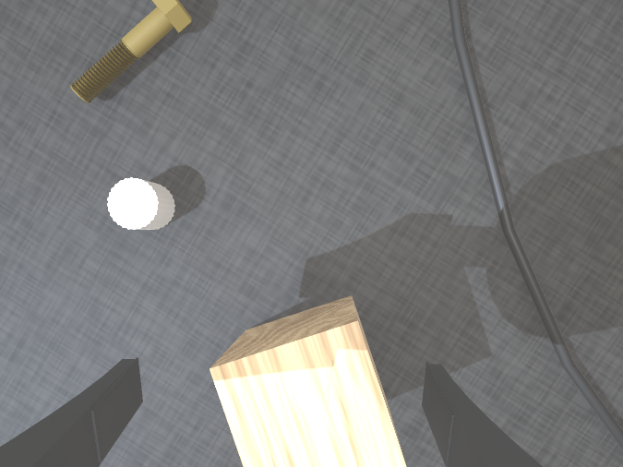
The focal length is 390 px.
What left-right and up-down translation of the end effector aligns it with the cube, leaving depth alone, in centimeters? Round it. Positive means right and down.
(1, 1)

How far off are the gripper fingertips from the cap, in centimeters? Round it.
10

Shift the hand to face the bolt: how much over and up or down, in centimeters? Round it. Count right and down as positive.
(-7, -12)

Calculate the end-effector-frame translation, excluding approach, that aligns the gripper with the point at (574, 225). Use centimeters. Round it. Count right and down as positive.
(13, -4)

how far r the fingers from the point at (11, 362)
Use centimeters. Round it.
15

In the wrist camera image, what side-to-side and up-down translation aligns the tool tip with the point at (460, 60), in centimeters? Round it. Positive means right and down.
(8, -11)

